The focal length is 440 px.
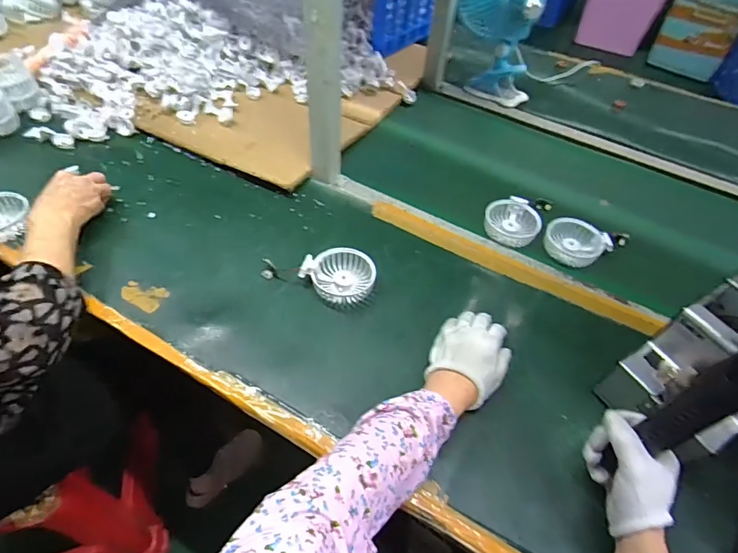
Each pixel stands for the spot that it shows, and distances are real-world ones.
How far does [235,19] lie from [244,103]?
0.186m

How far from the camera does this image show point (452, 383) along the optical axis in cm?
51.1

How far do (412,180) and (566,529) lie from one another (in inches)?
27.27

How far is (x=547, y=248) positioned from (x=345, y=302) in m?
0.335

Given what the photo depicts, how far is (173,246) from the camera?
687 millimetres

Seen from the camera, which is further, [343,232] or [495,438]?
[343,232]

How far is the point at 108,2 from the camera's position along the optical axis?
104.5 centimetres

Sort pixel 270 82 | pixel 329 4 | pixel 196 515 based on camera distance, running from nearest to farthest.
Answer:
pixel 329 4 → pixel 270 82 → pixel 196 515

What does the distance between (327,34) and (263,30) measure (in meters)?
0.422

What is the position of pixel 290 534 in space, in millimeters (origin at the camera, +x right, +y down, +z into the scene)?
(-54, 178, 291)

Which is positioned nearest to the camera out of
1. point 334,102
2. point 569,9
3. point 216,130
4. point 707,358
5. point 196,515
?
point 707,358

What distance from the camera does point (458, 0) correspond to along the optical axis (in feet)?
2.873

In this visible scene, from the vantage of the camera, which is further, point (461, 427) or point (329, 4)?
point (329, 4)

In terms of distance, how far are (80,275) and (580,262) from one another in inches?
28.49

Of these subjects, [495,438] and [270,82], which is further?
[270,82]

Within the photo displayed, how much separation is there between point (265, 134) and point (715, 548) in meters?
0.863

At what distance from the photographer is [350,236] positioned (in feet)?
2.303

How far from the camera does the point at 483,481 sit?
0.485 m

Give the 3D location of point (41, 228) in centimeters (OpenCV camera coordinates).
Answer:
(-41.5, -5.8, 57.5)

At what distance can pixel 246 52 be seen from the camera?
0.943 m

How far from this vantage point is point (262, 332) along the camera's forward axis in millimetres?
594

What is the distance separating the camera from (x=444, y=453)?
508 mm

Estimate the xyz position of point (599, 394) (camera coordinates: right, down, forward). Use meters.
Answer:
(0.285, 0.147, 0.521)
